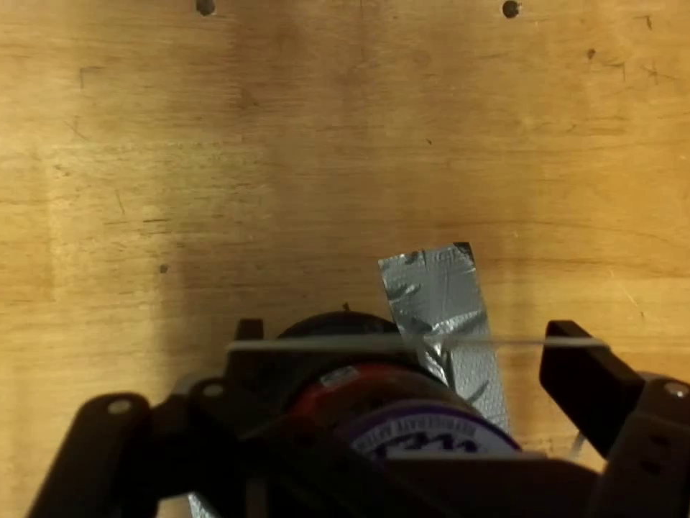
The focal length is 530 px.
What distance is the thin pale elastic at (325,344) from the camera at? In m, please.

0.254 m.

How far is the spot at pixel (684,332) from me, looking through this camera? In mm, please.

295 mm.

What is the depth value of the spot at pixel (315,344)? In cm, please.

25.4 cm.

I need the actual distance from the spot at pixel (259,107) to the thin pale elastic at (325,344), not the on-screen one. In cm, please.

12.2 cm.

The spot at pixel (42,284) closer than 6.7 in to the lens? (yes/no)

No.

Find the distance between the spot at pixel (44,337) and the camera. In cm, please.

24.3 cm.

